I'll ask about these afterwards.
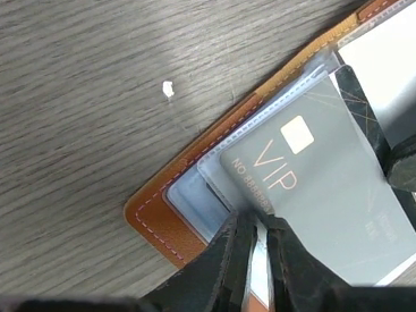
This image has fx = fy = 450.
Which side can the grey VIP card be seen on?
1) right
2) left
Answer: 1) right
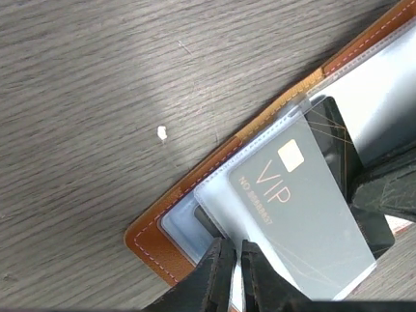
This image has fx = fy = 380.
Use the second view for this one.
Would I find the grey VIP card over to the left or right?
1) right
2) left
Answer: 1) right
